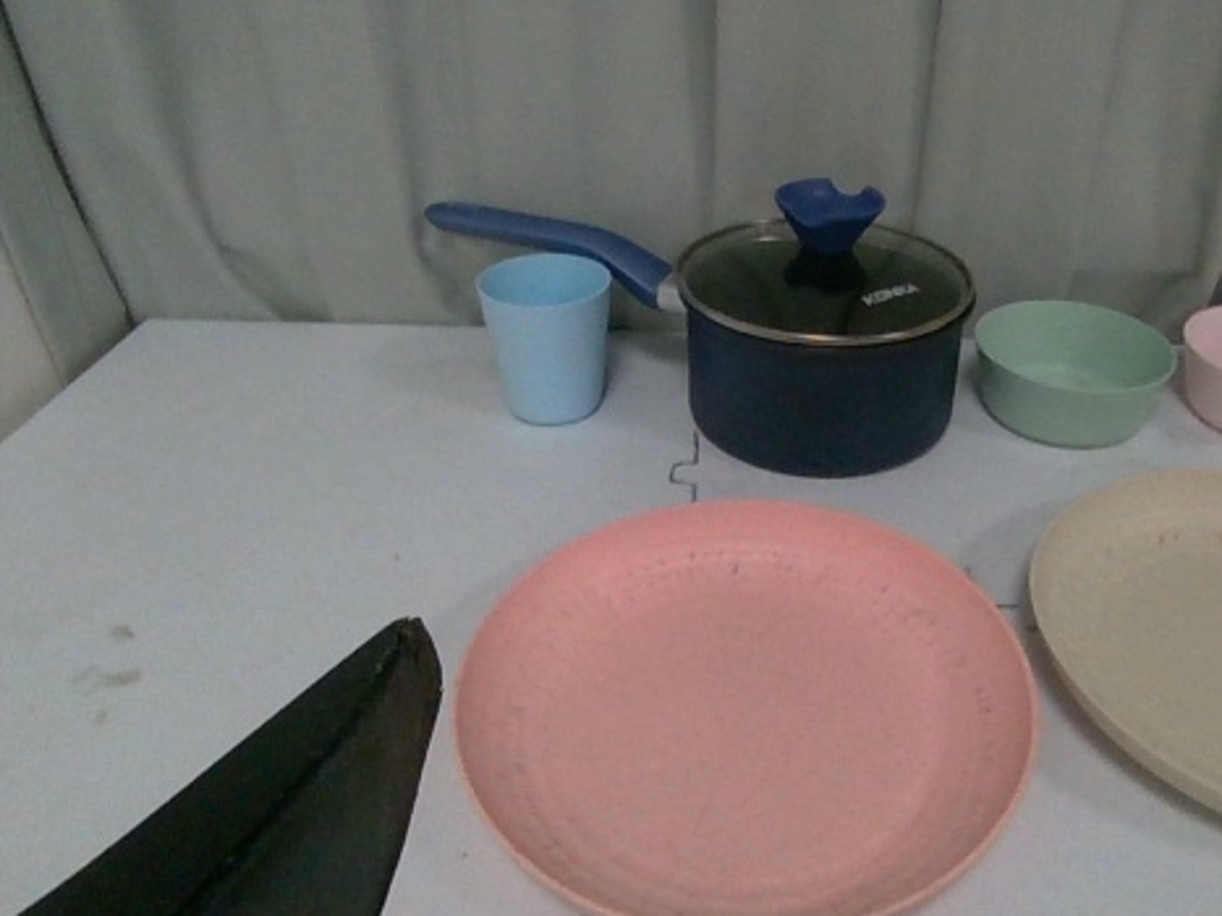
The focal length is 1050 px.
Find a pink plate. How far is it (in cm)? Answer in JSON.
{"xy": [749, 715], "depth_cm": 42.9}
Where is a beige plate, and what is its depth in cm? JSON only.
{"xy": [1178, 579], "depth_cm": 50.3}
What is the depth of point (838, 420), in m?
0.559
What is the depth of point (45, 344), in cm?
64.2
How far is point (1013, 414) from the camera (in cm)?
61.9
